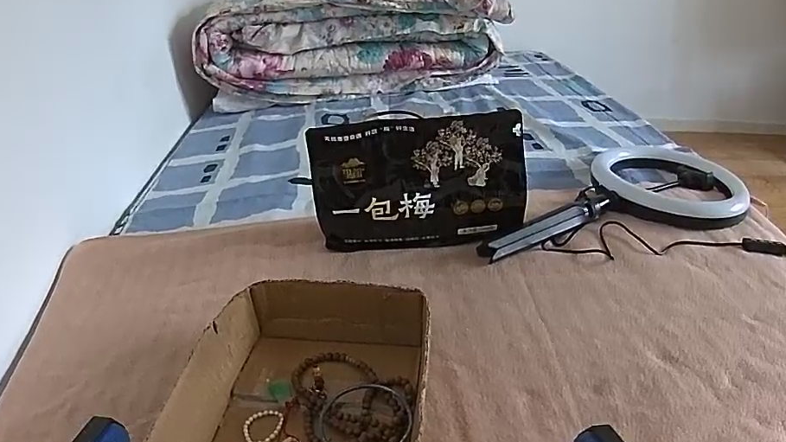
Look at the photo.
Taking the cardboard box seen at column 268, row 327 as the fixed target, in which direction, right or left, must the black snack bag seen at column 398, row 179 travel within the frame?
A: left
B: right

A

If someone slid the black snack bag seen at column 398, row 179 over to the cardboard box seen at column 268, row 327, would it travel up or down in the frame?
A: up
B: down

B

